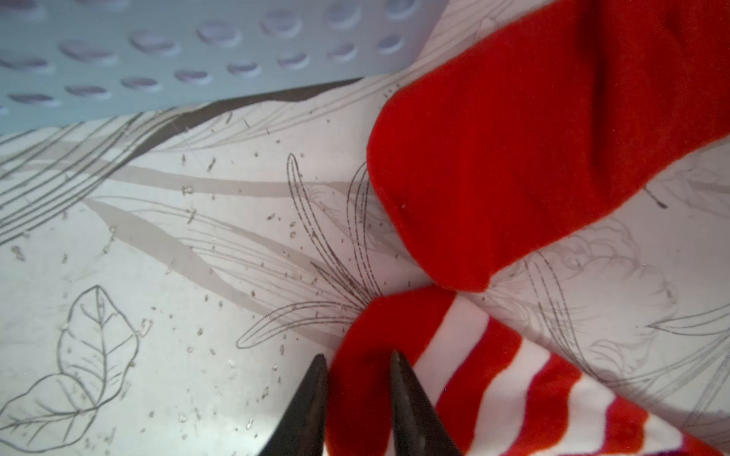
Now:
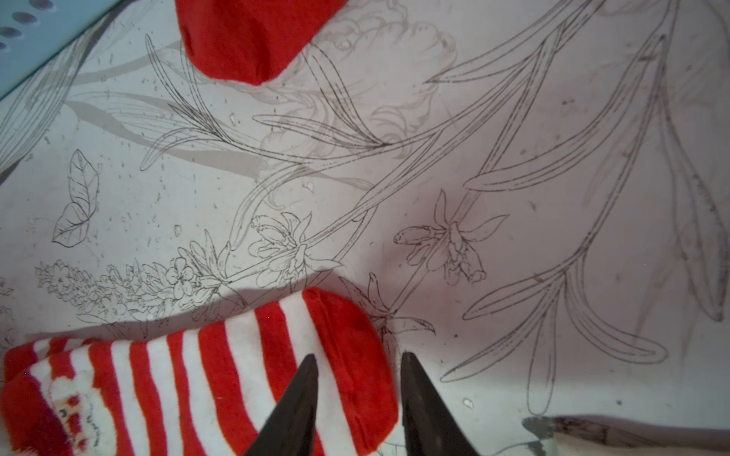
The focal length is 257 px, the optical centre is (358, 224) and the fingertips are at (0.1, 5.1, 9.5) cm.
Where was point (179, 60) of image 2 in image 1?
[343, 208]
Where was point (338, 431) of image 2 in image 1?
out of view
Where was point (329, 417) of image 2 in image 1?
out of view
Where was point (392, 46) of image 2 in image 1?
[621, 281]
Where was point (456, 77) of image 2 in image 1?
[674, 329]
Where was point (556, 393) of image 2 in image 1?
out of view
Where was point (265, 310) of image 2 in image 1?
out of view
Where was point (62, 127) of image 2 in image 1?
[68, 239]
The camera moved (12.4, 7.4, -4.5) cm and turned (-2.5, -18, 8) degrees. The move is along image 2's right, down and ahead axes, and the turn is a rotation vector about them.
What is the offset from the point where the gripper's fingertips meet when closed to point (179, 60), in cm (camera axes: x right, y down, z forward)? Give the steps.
Match in image 1: (343, 208)
Lens distortion: small
With the camera's turn undone = (343, 208) rotated by (2.5, 18, -8) degrees = (422, 193)
Parallax in x = 422 - 179 = 243 px
Pixels from centre = 422 - 358 = 64 px
Depth = (focal length * move right - pixels from centre * move ahead) / parallax = (257 * 12.4 - 64 * (-4.5)) / 243 = (3186.8 - (-288)) / 243 = 3474.8 / 243 = 14.3 cm
Right of the camera ~ -10.0 cm
Down from the camera ~ -8.5 cm
Offset = (right, down, depth) - fingertips = (-10.0, -8.5, 14.3) - (0.1, 5.1, 9.5) = (-10.1, -13.6, 4.8) cm
Between the fingers? no
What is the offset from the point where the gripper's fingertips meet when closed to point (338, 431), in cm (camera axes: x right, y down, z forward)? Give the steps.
Match in image 1: out of view, so can't triangulate
Depth by eye ~ 12.2 cm
Right of the camera ~ -0.9 cm
Down from the camera ~ 9.2 cm
Offset = (right, down, depth) - fingertips = (-0.9, 9.2, 12.2) - (0.1, 5.1, 9.5) = (-1.0, 4.1, 2.7) cm
Between the fingers? no
